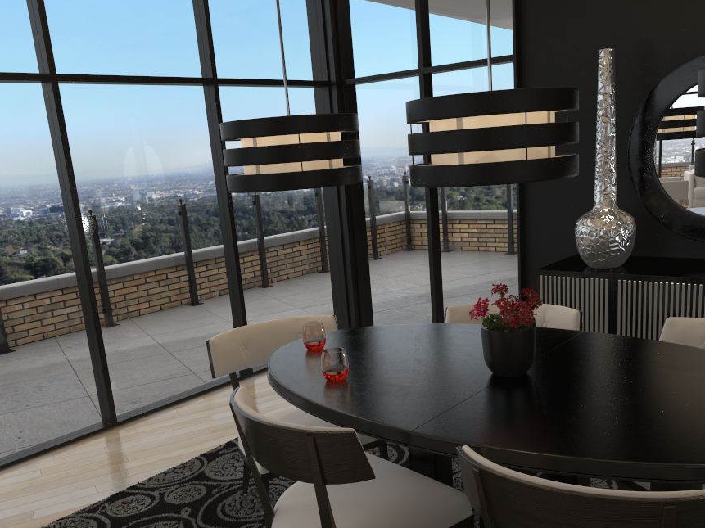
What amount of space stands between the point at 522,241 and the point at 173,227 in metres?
2.33

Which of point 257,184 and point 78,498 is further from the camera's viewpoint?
point 78,498

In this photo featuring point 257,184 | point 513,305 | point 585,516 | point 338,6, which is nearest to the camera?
point 585,516

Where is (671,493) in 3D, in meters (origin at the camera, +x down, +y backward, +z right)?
(0.48, -1.46, 0.67)

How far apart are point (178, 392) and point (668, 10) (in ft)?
12.4

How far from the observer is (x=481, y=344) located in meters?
2.81

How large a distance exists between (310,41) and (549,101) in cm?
381

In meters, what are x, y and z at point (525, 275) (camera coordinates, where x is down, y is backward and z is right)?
(0.08, -5.03, 1.21)

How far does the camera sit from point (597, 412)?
6.60 feet

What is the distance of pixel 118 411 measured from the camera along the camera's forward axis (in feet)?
14.7

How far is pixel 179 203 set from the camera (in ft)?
15.7

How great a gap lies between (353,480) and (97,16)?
3.39 metres

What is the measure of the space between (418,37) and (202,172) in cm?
177

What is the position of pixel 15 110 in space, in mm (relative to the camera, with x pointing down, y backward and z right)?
(-806, -3989, -1779)

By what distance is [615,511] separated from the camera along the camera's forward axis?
58.1 inches

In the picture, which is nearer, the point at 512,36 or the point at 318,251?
the point at 512,36

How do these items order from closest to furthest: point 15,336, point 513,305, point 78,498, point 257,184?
point 513,305 → point 257,184 → point 78,498 → point 15,336

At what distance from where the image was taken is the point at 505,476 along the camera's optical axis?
1.61 metres

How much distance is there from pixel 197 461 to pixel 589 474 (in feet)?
8.23

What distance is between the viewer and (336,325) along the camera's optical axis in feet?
11.1

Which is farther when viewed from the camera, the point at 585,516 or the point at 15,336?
the point at 15,336

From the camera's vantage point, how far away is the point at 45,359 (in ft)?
13.5

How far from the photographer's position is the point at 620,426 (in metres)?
1.90
